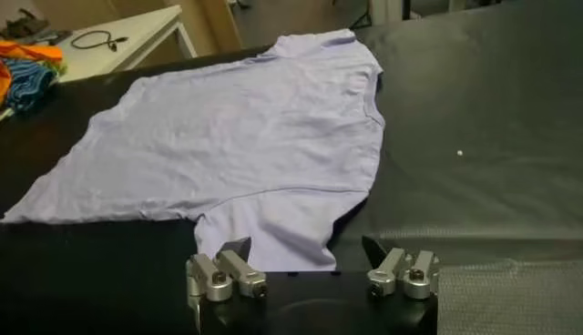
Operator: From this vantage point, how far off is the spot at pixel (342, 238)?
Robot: approx. 0.297 meters
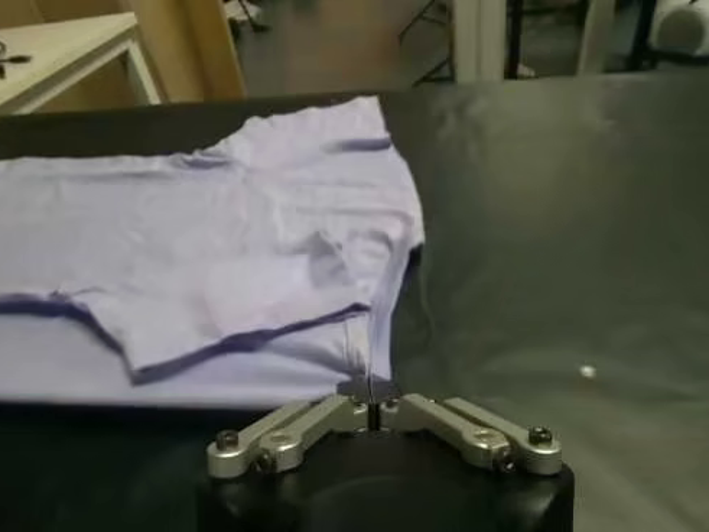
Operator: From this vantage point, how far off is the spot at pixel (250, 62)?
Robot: approx. 3.419 meters
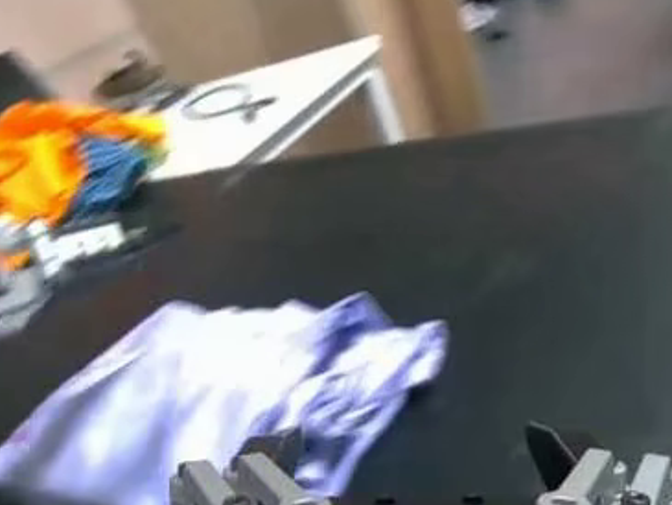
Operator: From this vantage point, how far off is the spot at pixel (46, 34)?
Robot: approx. 3.556 meters
